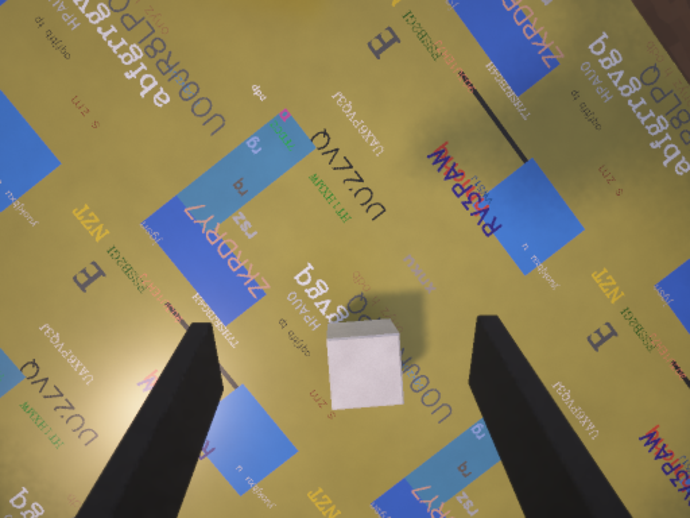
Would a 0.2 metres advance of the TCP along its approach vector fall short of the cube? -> No.
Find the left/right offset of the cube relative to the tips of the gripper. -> Right 0.013 metres.
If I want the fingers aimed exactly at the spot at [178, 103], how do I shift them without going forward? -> Left 0.112 metres; up 0.055 metres.
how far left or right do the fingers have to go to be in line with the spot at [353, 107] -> Right 0.009 metres.
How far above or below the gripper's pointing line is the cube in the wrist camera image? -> Down 0.090 metres.
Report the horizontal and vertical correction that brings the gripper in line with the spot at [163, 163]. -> Left 0.124 metres; up 0.016 metres.
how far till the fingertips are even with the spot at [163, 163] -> 0.192 metres.
